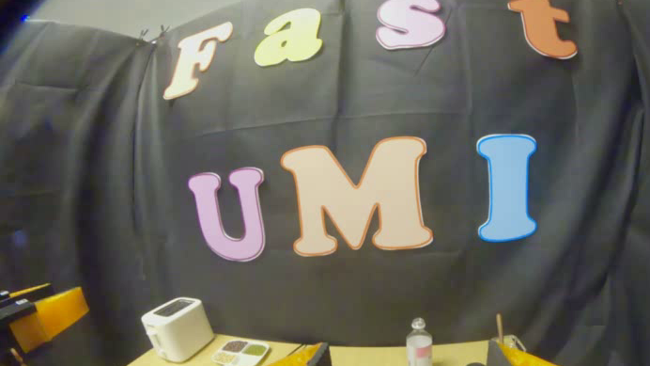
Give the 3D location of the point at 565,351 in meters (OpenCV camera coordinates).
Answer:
(0.748, 0.617, 0.591)

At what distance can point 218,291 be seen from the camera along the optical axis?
88.8 cm

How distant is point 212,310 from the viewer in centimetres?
89.4

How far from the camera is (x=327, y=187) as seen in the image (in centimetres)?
79.4

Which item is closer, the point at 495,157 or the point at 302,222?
the point at 495,157

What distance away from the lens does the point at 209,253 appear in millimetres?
896

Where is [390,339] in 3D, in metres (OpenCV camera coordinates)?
(0.167, 0.511, 0.750)

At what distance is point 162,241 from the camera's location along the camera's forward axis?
3.105ft

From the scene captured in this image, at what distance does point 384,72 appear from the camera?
77.3 cm

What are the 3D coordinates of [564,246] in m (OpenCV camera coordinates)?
(0.650, 0.187, 0.616)

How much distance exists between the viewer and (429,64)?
74.5cm

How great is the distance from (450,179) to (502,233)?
0.724ft

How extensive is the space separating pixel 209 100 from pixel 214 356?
885 millimetres

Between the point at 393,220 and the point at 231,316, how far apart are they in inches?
25.14

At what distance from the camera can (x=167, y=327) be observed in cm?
70.4

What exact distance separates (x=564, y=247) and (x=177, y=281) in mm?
1250

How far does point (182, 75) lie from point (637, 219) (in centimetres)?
156.7

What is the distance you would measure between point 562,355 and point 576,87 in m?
1.006

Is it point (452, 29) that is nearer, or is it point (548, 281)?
point (548, 281)

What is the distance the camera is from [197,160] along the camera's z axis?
0.910 m

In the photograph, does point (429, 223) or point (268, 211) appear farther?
point (268, 211)
